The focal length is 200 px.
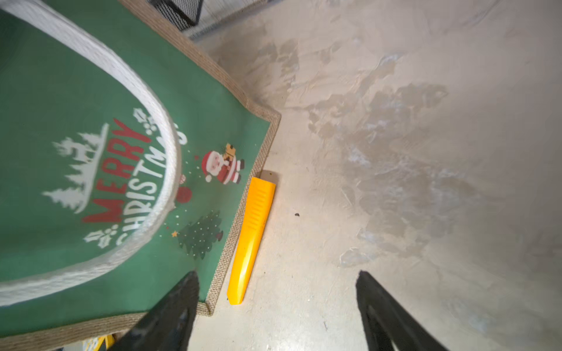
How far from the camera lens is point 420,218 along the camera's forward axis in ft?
0.528

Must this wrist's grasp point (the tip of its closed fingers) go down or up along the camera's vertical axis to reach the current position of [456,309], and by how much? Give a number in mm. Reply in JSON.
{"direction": "down", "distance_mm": 38}

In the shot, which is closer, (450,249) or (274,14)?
(450,249)

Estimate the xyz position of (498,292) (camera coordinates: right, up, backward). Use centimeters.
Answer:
(14.6, -7.3, -13.0)

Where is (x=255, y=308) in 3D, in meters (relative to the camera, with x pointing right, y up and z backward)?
(-0.025, -0.139, -0.219)

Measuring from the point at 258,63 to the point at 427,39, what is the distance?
21.7 cm

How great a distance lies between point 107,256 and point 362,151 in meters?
0.222

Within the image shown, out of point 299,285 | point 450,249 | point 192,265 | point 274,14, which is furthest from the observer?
point 274,14

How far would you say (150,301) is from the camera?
19.9cm

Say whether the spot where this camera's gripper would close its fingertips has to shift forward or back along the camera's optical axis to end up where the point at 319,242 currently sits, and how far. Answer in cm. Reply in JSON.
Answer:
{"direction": "forward", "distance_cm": 10.3}

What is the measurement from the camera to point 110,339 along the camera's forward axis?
1.080 ft

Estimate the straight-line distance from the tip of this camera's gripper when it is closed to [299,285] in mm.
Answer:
119

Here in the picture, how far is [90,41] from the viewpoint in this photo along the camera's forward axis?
115mm

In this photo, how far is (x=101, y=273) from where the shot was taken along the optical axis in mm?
131

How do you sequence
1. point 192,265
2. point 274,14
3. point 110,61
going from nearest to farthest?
point 110,61
point 192,265
point 274,14

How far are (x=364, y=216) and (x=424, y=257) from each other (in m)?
0.051

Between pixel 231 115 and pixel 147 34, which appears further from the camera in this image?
pixel 231 115

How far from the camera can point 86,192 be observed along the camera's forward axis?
144 millimetres

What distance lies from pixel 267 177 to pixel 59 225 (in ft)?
0.594

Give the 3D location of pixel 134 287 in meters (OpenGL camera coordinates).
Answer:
(-0.134, -0.099, -0.184)

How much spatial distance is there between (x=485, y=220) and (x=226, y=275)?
25.5 cm

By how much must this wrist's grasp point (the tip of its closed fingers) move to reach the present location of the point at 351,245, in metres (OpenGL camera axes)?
(0.068, -0.011, -0.087)

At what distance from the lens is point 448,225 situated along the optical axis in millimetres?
151

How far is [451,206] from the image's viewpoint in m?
0.153

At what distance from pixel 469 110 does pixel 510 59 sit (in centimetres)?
4.5

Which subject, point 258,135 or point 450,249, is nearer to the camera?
point 450,249

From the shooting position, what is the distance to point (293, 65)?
27.3 centimetres
